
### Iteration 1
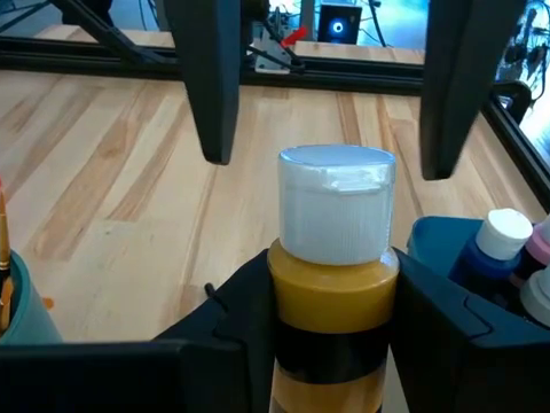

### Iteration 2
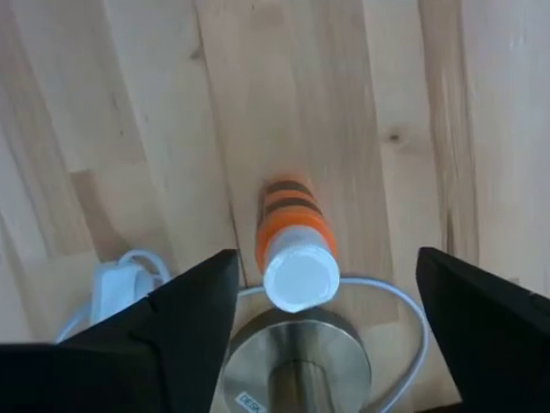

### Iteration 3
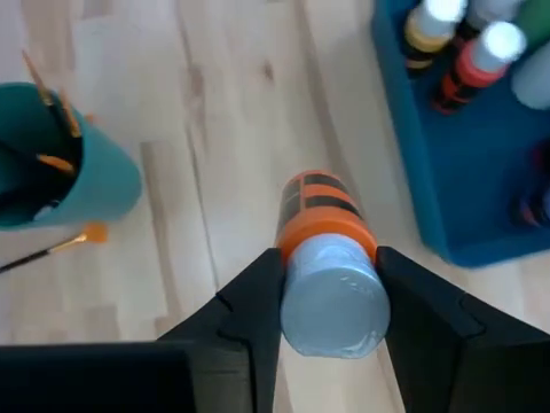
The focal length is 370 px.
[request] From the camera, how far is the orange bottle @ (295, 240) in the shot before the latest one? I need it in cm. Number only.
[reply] 13.3
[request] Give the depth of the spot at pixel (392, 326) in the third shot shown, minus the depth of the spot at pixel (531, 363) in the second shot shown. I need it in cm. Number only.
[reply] 2.7
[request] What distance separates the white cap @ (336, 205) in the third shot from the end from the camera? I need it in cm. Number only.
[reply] 7.4
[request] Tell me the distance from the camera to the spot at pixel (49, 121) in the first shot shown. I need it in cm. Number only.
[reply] 47.2
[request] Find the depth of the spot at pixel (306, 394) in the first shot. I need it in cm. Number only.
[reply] 8.8
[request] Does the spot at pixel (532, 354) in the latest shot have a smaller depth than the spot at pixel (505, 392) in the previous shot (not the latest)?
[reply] Yes
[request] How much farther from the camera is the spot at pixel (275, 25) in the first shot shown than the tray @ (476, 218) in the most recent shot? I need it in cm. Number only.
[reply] 22.6
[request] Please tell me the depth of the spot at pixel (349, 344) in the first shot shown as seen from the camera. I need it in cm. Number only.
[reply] 8.1
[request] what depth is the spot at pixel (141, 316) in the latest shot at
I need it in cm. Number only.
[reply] 32.9
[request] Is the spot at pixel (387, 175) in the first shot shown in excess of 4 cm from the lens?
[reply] Yes
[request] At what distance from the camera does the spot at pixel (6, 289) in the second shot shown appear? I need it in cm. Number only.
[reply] 23.3
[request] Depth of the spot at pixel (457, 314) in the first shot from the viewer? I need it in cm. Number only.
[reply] 6.4
